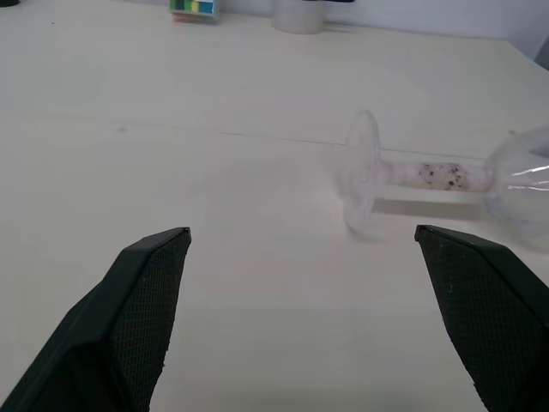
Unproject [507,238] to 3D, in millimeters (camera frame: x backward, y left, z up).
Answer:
(-225, -159, -20)

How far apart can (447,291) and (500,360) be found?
2.2 centimetres

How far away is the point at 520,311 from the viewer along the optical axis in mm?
61

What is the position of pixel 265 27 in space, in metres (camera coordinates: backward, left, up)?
(-0.580, 0.006, 0.311)

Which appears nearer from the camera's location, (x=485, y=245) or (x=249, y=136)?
(x=485, y=245)

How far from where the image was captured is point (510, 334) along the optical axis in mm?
63

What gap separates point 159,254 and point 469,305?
0.071 metres

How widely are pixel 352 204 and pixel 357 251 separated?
45 mm

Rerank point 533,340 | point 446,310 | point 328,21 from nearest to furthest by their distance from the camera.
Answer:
point 533,340 < point 446,310 < point 328,21

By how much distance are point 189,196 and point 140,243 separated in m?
0.158

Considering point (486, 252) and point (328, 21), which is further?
point (328, 21)

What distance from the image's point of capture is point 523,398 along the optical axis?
6.1 centimetres

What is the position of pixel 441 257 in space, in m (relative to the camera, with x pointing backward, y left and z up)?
(-0.089, -0.045, -0.013)

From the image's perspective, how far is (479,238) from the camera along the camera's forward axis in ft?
0.270

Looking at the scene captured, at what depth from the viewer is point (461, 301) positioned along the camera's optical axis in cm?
8.0

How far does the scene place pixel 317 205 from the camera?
0.787 ft

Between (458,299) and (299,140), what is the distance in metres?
0.240

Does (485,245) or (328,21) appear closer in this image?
(485,245)

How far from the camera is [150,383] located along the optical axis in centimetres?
7.1

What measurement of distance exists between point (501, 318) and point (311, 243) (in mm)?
147

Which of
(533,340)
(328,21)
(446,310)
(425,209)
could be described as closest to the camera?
(533,340)

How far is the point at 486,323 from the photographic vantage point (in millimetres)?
70

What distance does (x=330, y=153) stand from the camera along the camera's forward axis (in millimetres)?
292
